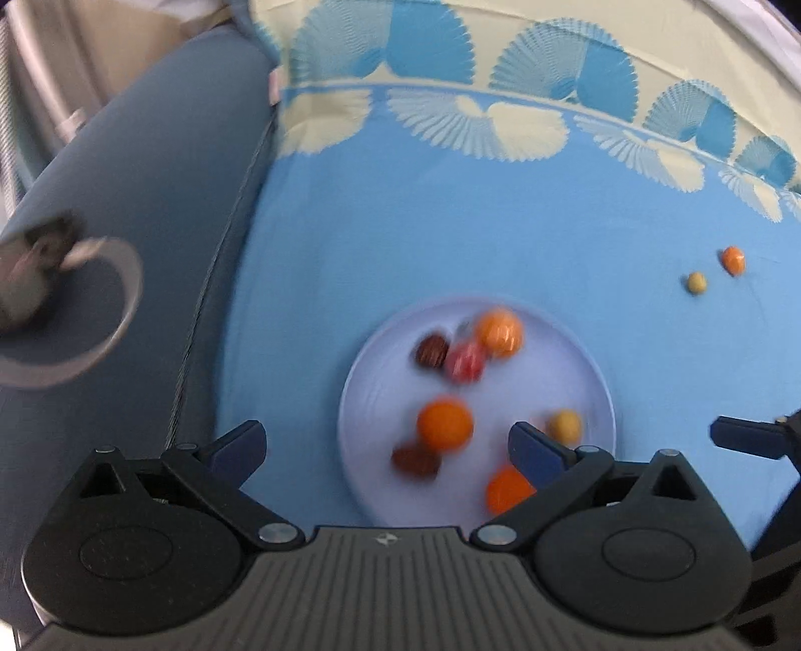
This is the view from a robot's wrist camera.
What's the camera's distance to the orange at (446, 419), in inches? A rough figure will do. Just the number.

9

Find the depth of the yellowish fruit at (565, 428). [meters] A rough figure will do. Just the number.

0.24

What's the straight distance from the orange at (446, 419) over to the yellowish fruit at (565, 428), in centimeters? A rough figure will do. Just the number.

9

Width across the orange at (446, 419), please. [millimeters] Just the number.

37

